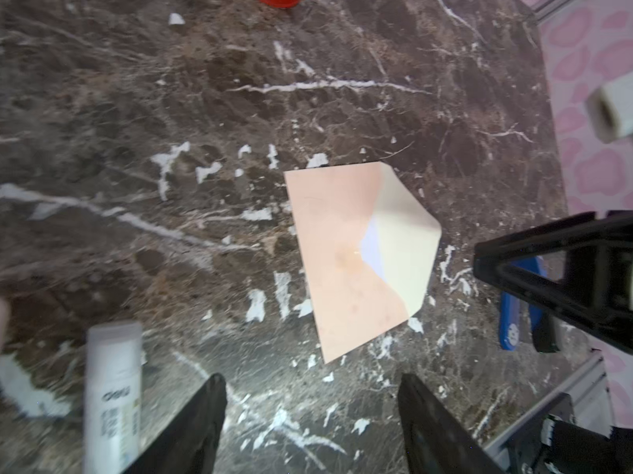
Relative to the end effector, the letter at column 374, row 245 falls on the right.
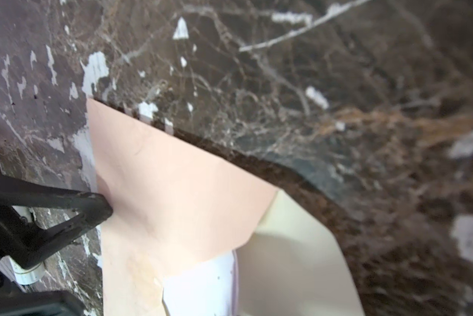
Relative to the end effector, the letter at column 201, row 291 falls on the left.
